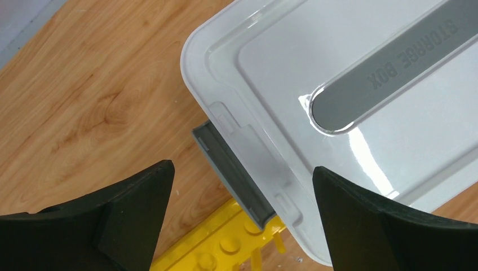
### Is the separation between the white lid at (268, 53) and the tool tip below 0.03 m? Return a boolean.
false

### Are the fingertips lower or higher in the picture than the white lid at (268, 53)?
lower

